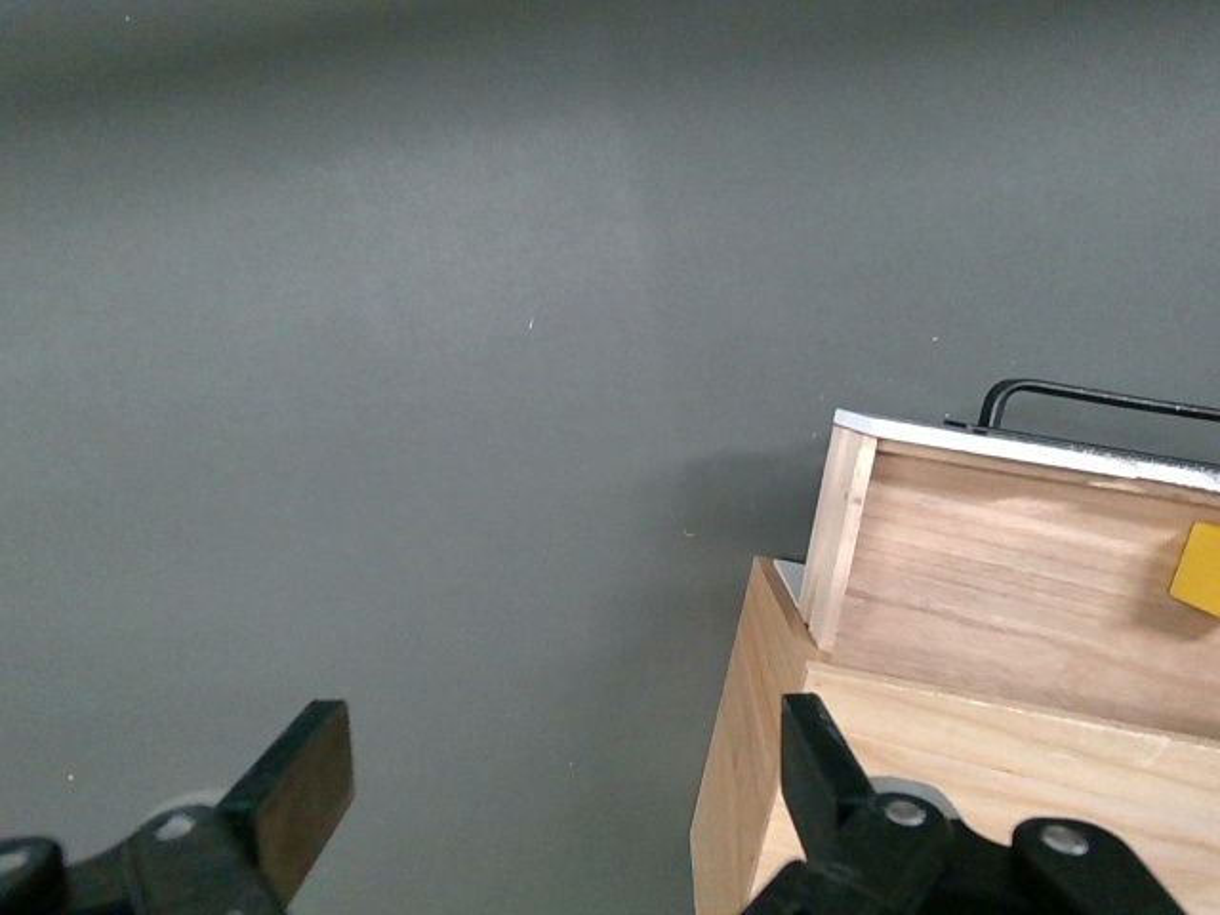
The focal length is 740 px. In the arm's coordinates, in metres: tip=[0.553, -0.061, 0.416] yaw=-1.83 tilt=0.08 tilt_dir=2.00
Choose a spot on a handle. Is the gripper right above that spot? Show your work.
Handle: pixel (1087, 399)
Spot straight below the gripper: (636, 471)
Error right in the picture ≈ 0.264 m
Error up in the picture ≈ 0.058 m
Picture right, in the arm's axes = (cos(yaw), sin(yaw)) = (cos(-1.83), sin(-1.83)) = (-0.256, -0.967)
Picture up, in the arm's axes = (-sin(yaw), cos(yaw)) = (0.967, -0.256)
Move = error right × picture right + error up × picture up = 0.264 × (-0.256, -0.967) + 0.058 × (0.967, -0.256) = (-0.011, -0.270) m
Goal = tip + move = (0.553, -0.061) + (-0.011, -0.270) = (0.542, -0.331) m
Length of the move = √((-0.011)² + (-0.270)²) = 0.270 m
Lined up (within 0.02 m)? 0.270 ≥ 0.02, so no
